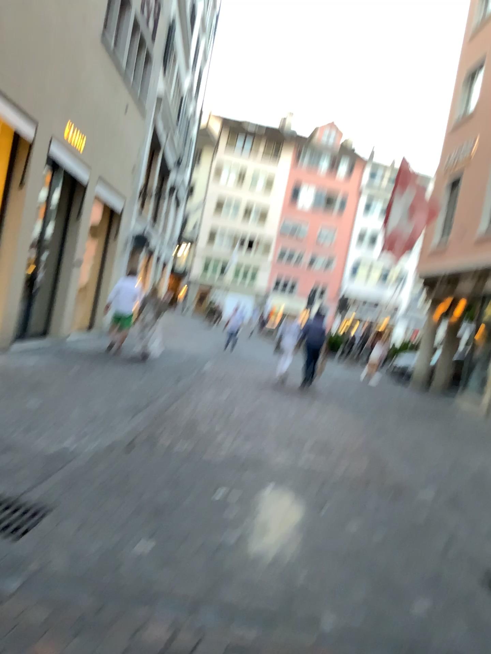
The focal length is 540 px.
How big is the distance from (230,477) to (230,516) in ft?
1.61

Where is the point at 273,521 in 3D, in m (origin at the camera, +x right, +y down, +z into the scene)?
(0.16, 1.09, 2.95)

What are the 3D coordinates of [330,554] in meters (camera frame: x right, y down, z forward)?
(0.42, 1.15, 2.66)

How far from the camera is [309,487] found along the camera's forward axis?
3369 mm

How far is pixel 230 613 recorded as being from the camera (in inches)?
90.2

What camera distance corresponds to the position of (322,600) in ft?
7.57

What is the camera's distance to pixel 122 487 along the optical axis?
3.19 meters

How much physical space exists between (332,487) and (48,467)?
5.91 feet

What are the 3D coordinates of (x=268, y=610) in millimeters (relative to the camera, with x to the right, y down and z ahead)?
(100, 1216, 2270)

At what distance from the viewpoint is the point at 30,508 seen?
2.90 meters

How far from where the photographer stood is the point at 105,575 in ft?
7.40

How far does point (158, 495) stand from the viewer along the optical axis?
123 inches

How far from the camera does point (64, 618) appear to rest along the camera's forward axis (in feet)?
7.69

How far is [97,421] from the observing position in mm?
4246
